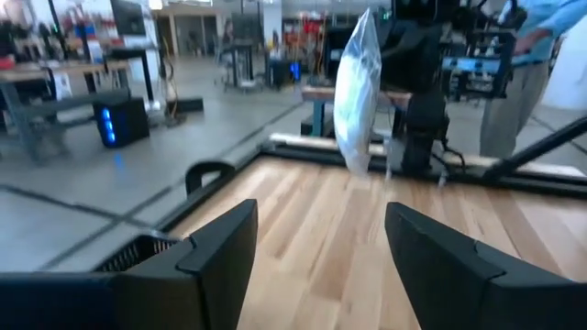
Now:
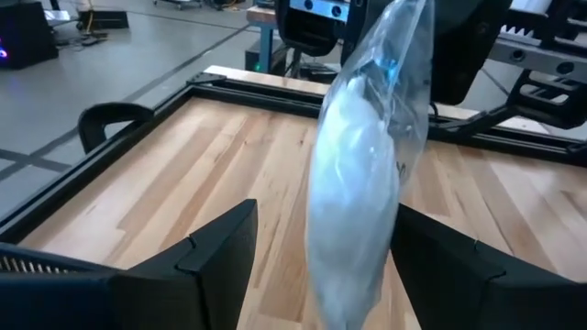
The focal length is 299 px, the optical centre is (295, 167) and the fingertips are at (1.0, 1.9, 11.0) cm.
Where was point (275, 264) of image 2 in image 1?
[321, 267]
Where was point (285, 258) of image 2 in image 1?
[329, 263]
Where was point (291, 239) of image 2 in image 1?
[333, 252]
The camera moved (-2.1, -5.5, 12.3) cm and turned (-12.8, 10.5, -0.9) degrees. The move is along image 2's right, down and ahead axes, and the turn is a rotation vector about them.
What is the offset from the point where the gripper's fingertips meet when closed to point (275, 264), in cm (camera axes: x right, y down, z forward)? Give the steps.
Match in image 1: (321, 267)
Lens distortion: small
Corrected for the turn = (321, 267) rotated by (12.8, -10.5, 0.9) degrees = (265, 197)
Shift in y = 197 − 264 = -67 px
Pixels from centre = 197 − 167 = 30 px
Depth = (focal length × move down − pixels from centre × move ahead) / shift = (299 × (-5.5) − 30 × 12.3) / (-67) = (-1644.5 − 369) / (-67) = -2013.5 / (-67) = 30.1 cm
Right of the camera = (x − centre x) × depth / focal length = (275 − 295) × 30.1 / 299 = -2.0 cm
Down from the camera = (y − centre y) × depth / focal length = (264 − 167) × 30.1 / 299 = 9.8 cm
From the fingertips = (right, down, depth) − fingertips = (-2.0, 9.8, 30.1) − (1.0, 1.9, 11.0) = (-3.0, 7.9, 19.1) cm
Between the fingers? no
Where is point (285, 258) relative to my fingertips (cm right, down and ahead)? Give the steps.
Match in image 1: (329, 263)
Lens distortion: small
Corrected for the turn = (329, 263) rotated by (12.8, -10.5, 0.9) degrees = (273, 193)
Shift in y = 193 − 258 = -65 px
Pixels from centre = 193 − 167 = 26 px
Depth = (focal length × move down − pixels from centre × move ahead) / shift = (299 × (-5.5) − 26 × 12.3) / (-65) = (-1644.5 − 319.8) / (-65) = -1964.3 / (-65) = 30.2 cm
Right of the camera = (x − centre x) × depth / focal length = (285 − 295) × 30.2 / 299 = -1.0 cm
Down from the camera = (y − centre y) × depth / focal length = (258 − 167) × 30.2 / 299 = 9.2 cm
From the fingertips = (right, down, depth) − fingertips = (-1.0, 9.2, 30.2) − (1.0, 1.9, 11.0) = (-2.0, 7.3, 19.2) cm
Between the fingers? no
